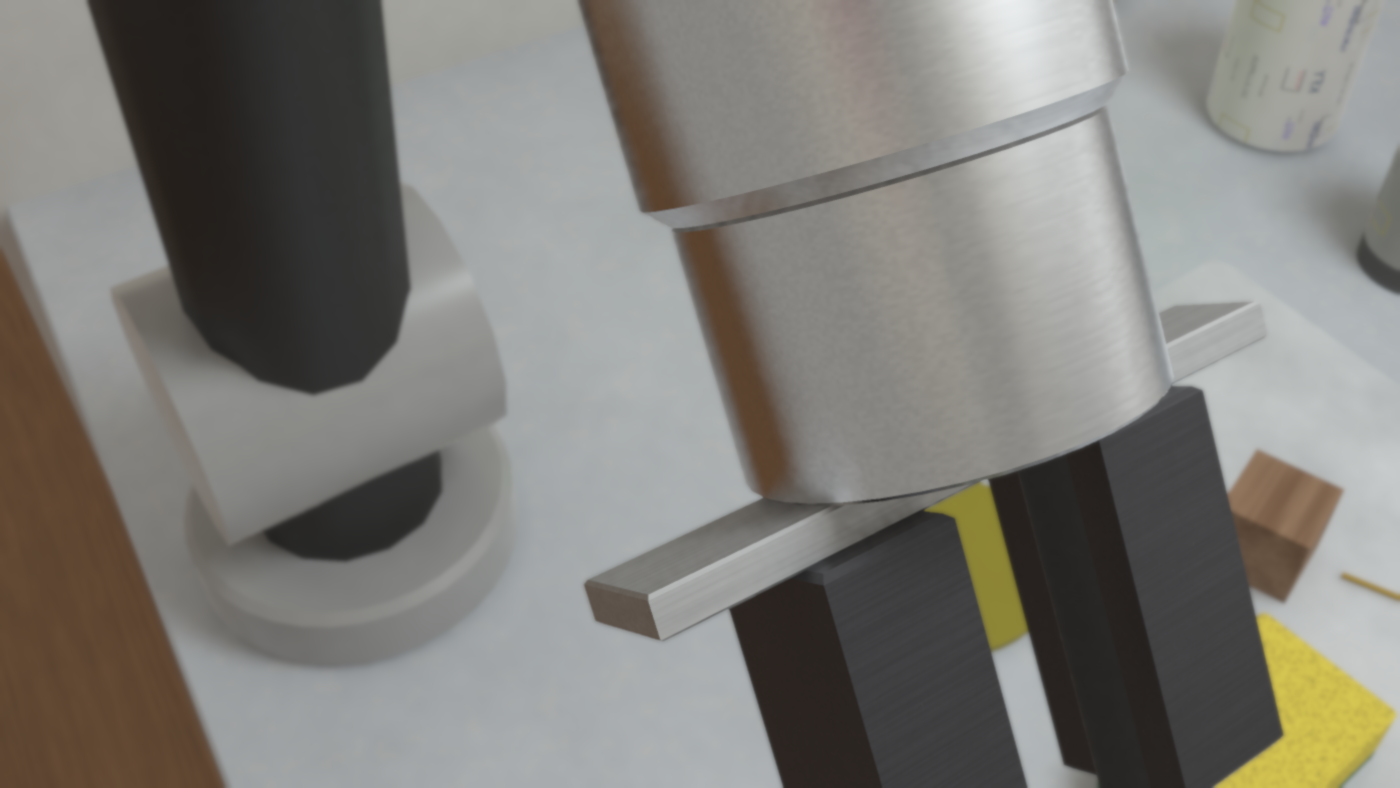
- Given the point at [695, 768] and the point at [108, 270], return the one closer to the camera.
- The point at [695, 768]
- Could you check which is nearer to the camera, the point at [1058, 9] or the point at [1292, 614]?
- The point at [1058, 9]
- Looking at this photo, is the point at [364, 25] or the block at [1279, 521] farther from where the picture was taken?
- The block at [1279, 521]
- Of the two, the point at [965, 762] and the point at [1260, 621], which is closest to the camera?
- The point at [965, 762]
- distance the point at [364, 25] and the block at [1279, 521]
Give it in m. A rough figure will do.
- About 0.42 m
